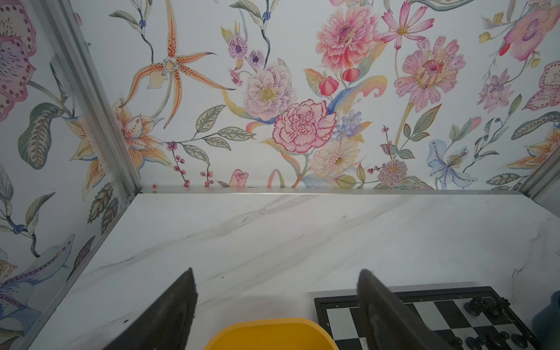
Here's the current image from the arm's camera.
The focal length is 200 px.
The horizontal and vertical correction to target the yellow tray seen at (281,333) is 0.7 centimetres right and 19.5 centimetres down.
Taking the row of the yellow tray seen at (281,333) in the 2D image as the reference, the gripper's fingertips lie above it.
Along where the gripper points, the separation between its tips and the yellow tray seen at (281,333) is 7.3 centimetres.
